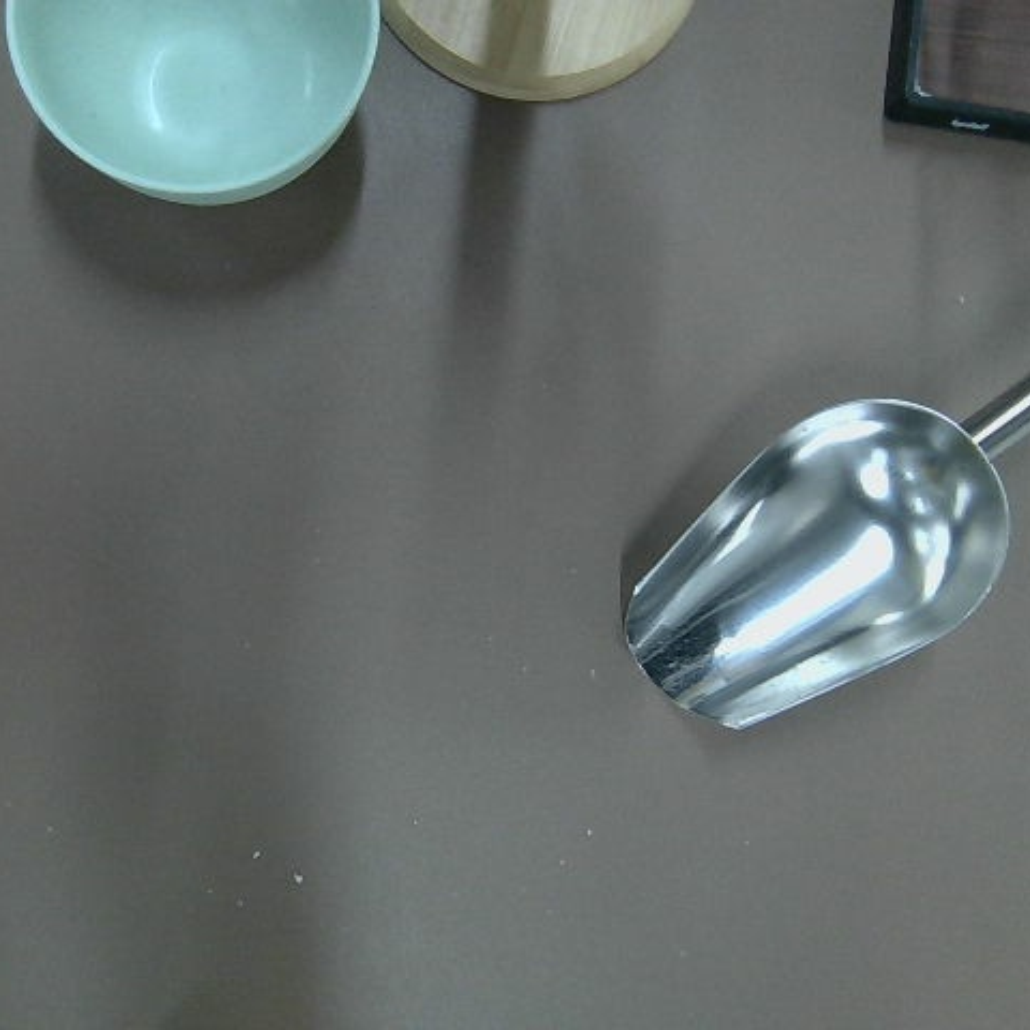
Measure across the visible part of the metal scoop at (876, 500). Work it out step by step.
True size ≈ 9.5 cm
Endpoints: (833, 409), (941, 635)
Apparent size = √((941 − 833)² + (635 − 409)²) = 250 px
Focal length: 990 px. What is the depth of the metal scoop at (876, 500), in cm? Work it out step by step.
Distance = focal length × true size ÷ apparent size = 990 × 9.5 ÷ 250 = 37.6 cm
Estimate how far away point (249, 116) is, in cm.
40.3
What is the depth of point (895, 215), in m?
0.422
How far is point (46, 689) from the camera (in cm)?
39.4
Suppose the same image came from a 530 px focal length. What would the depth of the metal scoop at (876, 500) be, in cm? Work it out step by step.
Distance = focal length × true size ÷ apparent size = 530 × 9.5 ÷ 250 = 20.1 cm
